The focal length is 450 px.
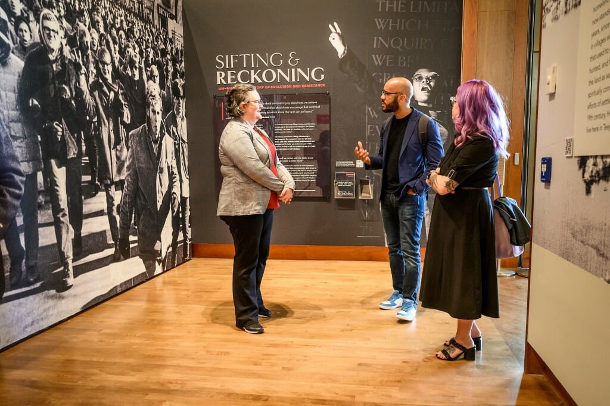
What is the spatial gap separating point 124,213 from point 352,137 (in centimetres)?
260

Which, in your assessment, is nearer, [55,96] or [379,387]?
[379,387]

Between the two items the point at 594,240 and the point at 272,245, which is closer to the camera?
the point at 594,240

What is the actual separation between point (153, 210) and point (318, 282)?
185 centimetres

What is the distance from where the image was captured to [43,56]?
3.18m

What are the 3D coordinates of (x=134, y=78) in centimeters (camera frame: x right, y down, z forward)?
(-162, -119, 429)

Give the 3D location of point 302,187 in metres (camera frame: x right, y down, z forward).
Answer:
(-0.02, -0.18, 5.32)

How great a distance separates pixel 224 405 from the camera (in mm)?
2168

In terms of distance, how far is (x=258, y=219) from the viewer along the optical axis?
3.03 metres

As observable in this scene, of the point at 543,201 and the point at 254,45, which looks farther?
the point at 254,45

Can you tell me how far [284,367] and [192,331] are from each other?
2.89ft

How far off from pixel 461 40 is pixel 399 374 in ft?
12.6

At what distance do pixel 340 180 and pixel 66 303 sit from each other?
3058 millimetres

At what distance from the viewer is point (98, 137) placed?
3.76 metres

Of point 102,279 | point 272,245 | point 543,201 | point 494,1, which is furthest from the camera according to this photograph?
point 272,245

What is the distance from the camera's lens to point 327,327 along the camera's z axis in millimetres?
3197

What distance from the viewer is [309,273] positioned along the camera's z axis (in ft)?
15.6

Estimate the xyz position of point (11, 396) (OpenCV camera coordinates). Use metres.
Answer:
(-1.50, 0.99, 2.30)

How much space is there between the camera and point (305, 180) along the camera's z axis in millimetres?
5305

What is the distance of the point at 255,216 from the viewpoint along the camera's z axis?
3016 mm

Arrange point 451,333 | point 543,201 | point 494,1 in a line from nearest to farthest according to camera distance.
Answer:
1. point 543,201
2. point 451,333
3. point 494,1

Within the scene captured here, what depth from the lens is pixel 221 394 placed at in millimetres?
2270

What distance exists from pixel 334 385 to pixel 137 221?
2765 millimetres
